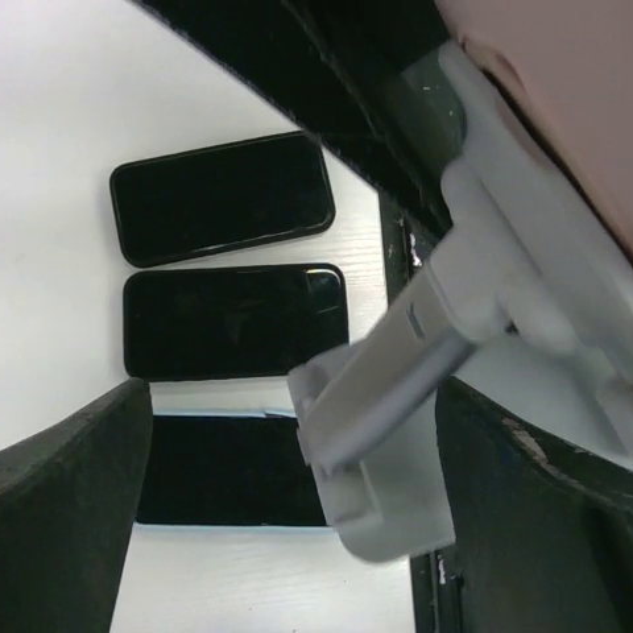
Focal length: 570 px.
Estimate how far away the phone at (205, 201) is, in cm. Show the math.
True size ≈ 15.0 cm
Edges: (116, 219), (327, 178)
Size in pixels = √((327 - 116)² + (219 - 178)²) = 215 px
Depth = focal length × true size / size in pixels = 570 × 15.0 / 215 = 39.8 cm
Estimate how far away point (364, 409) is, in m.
0.135
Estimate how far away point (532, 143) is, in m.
0.091
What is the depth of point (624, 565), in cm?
6.2
